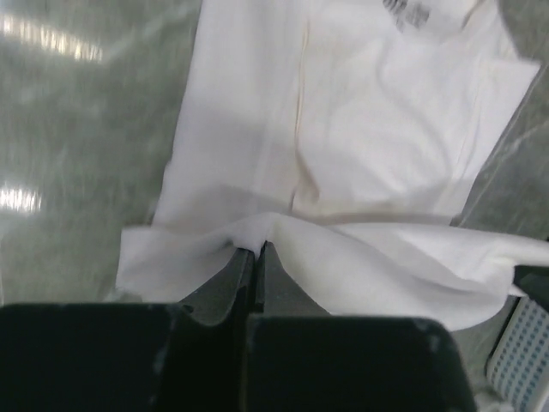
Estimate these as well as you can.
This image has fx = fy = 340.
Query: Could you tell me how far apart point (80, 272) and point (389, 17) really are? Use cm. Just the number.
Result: 28.4
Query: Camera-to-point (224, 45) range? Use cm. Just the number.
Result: 20.7
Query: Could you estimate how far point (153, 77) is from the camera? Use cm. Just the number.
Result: 19.6
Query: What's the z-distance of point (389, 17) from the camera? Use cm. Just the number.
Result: 25.3
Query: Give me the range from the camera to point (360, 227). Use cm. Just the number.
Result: 25.3
